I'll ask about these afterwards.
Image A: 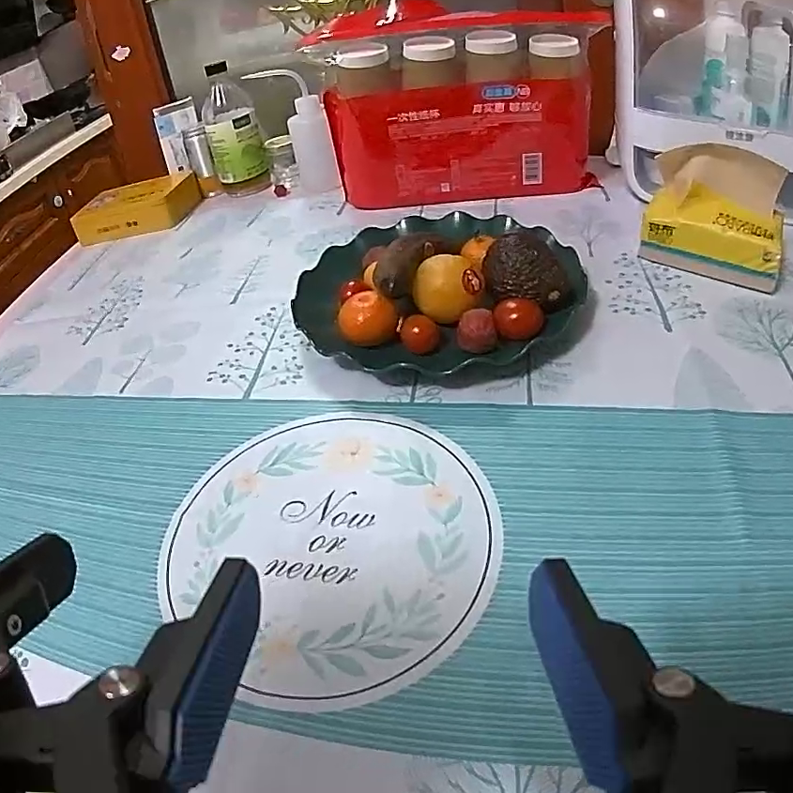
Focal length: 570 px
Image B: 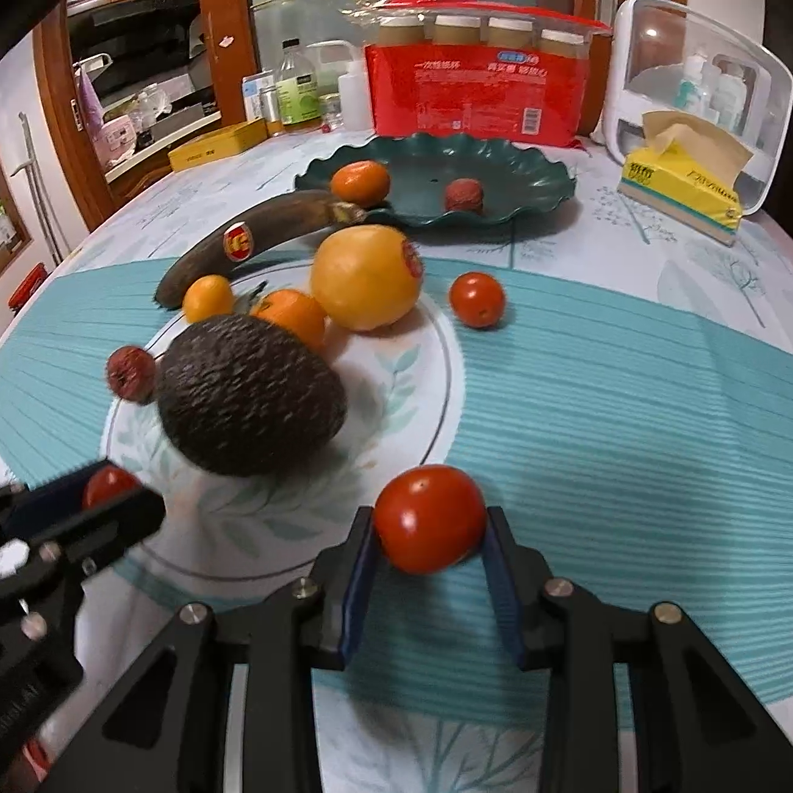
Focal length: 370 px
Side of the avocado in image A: right.
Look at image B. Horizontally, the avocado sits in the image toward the left.
